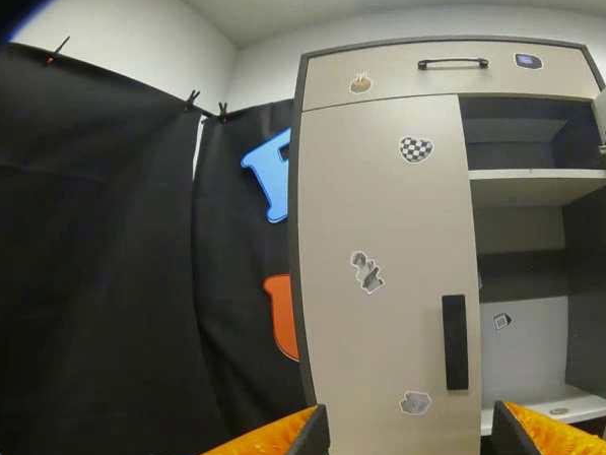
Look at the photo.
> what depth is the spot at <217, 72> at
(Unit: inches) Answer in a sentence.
The range from the camera to the spot at <217, 72> is 64.6 inches.
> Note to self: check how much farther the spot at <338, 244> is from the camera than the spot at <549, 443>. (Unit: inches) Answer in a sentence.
Compared with the spot at <549, 443>, the spot at <338, 244> is farther from the lens by 14.9 inches.
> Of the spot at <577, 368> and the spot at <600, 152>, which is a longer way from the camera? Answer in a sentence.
In terms of distance to the camera, between the spot at <577, 368> and the spot at <600, 152> the larger belongs to the spot at <577, 368>.
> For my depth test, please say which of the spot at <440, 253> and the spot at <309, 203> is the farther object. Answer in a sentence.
Depth comparison of the spot at <440, 253> and the spot at <309, 203>: the farther is the spot at <309, 203>.
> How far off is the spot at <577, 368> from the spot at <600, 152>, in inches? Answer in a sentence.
The real-world distance between the spot at <600, 152> and the spot at <577, 368> is approximately 19.6 inches.
